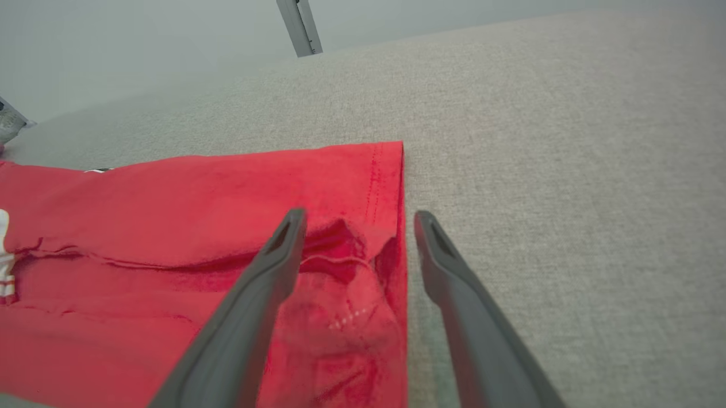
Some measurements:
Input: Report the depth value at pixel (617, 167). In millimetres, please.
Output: I'd say 148 millimeters.
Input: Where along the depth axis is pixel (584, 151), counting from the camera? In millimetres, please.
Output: Maybe 159 millimeters.
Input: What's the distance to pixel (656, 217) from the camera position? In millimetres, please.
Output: The camera is 129 millimeters from pixel (656, 217).
